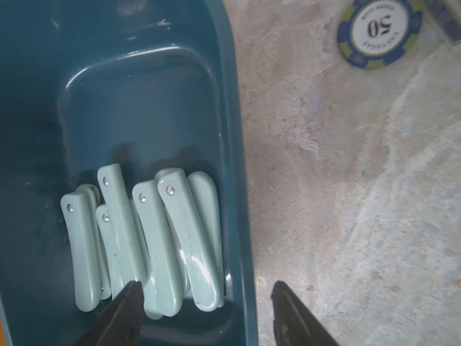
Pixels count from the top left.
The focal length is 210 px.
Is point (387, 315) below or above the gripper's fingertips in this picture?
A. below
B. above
A.
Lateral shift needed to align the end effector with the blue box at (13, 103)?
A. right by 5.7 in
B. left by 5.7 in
B.
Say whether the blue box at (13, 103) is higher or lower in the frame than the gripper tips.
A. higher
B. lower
A.
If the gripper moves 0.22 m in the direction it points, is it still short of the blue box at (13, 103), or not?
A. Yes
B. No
B.
